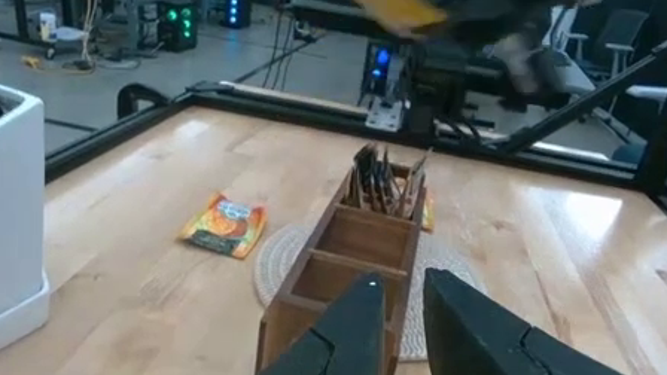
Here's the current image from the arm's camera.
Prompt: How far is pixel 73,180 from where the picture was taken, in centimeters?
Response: 49.1 centimeters

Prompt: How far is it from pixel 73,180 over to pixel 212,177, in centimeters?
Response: 13.5 centimeters

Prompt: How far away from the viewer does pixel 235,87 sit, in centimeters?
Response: 81.3 centimeters

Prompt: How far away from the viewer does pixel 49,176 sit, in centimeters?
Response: 48.3 centimeters

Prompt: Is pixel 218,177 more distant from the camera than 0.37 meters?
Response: Yes

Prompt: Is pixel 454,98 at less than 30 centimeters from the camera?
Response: No

